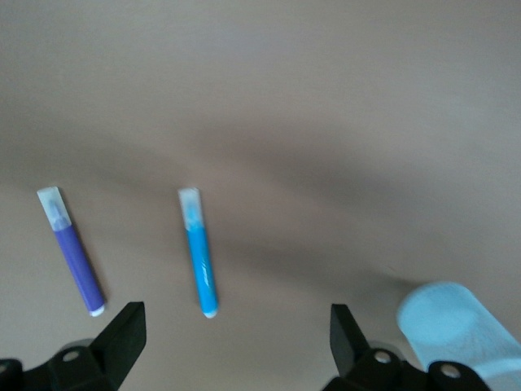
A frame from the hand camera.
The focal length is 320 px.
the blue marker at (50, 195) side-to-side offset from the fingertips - 17 cm left
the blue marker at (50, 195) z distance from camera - 26 cm
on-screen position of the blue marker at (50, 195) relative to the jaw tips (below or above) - above
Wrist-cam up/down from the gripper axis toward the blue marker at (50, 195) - up
